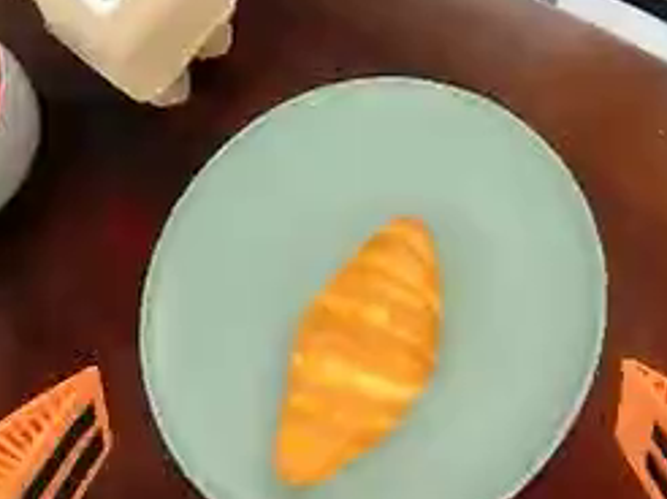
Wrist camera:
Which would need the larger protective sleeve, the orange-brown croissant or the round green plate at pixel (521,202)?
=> The round green plate.
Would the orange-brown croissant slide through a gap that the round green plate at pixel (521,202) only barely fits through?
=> Yes.
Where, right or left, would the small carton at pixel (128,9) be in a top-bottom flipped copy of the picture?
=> Left.
